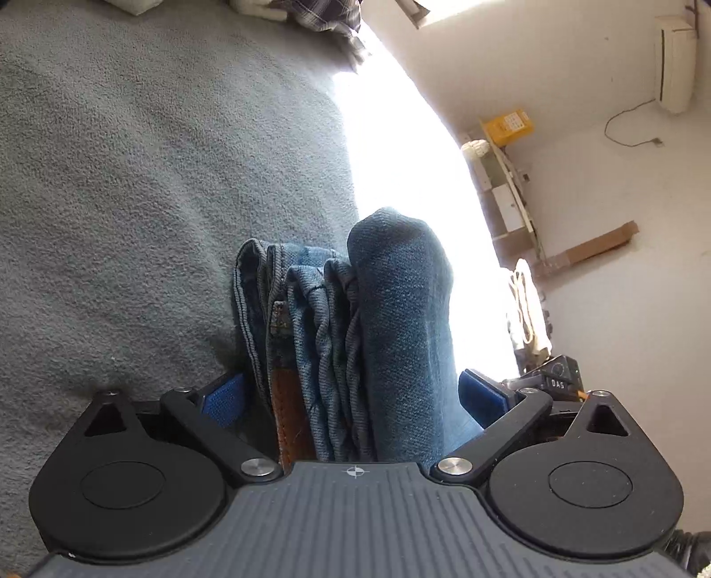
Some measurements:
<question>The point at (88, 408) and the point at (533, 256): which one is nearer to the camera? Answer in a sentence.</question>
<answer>From the camera's viewpoint, the closer of the point at (88, 408) and the point at (533, 256) is the point at (88, 408).</answer>
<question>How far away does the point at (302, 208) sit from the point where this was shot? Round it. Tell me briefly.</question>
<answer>The scene depth at the point at (302, 208) is 20 centimetres.</answer>
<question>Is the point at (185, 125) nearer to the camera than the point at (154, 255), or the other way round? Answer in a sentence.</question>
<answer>Of the point at (154, 255) and the point at (185, 125), the lower depth value goes to the point at (154, 255).</answer>
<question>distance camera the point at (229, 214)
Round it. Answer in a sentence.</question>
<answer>Along the camera's viewing axis, the point at (229, 214) is 15 centimetres out.</answer>
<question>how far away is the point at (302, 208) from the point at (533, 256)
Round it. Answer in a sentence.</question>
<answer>As the crow flies, the point at (533, 256) to the point at (302, 208) is 194 centimetres.</answer>
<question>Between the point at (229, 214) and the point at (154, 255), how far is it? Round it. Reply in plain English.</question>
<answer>Straight-line distance, the point at (154, 255) to the point at (229, 214): 5 centimetres.</answer>
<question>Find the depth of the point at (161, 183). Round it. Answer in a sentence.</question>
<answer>The distance between the lens and the point at (161, 183) is 12 centimetres.</answer>
